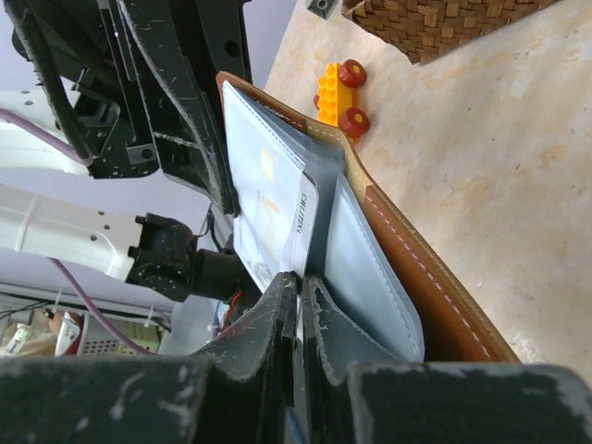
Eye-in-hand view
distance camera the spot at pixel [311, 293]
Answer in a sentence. The distance from the camera to the spot at pixel [311, 293] is 11.5 centimetres.
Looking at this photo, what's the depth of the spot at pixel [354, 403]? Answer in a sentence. The spot at pixel [354, 403] appears at a camera distance of 3.1 centimetres.
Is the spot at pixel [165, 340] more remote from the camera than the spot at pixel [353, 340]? yes
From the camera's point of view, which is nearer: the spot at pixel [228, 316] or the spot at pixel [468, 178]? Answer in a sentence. Out of the spot at pixel [228, 316] and the spot at pixel [468, 178], closest to the camera is the spot at pixel [468, 178].
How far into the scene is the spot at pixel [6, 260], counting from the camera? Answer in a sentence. The spot at pixel [6, 260] has a depth from the camera of 72.3 centimetres.
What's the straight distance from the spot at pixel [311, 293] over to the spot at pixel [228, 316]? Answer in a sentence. The actual distance between the spot at pixel [311, 293] and the spot at pixel [228, 316] is close to 44.9 centimetres.
